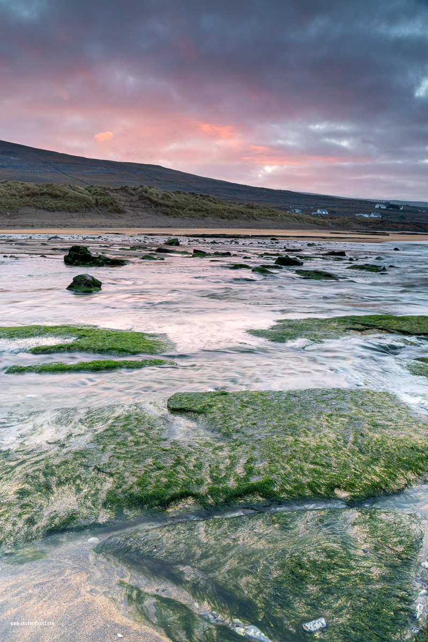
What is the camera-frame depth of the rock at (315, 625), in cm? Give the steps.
Edge pixels: (303, 628), (325, 621)
Physical span across the view ~ 8.3 cm
Apparent span = sqrt((325 - 303)**2 + (628 - 621)**2) = 23 px
Focal length ~ 400 px
Distance = focal length * physical span / apparent span = 400 * 8.3 / 23 = 144.3 cm
